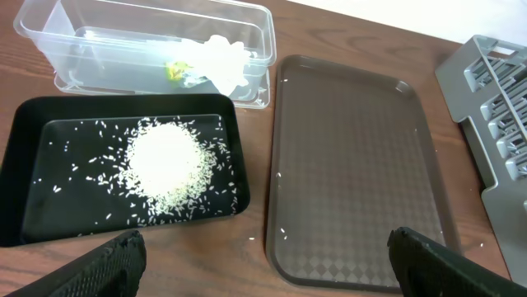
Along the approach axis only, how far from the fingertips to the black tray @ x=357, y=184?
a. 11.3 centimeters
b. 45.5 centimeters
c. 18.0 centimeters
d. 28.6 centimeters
d.
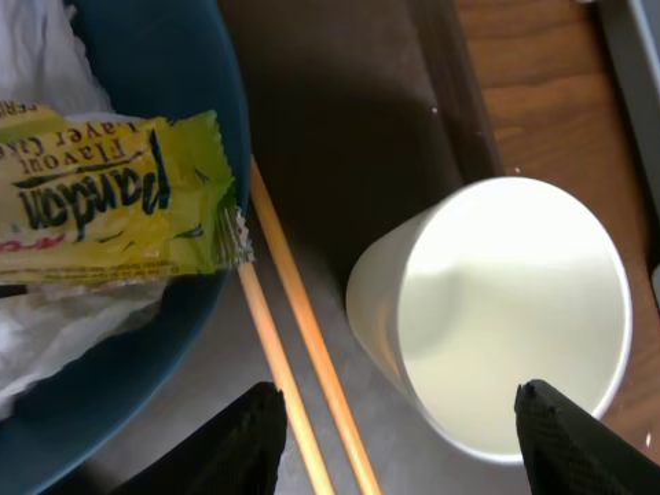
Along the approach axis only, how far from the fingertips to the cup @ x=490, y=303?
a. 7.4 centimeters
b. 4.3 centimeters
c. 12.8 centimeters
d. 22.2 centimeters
a.
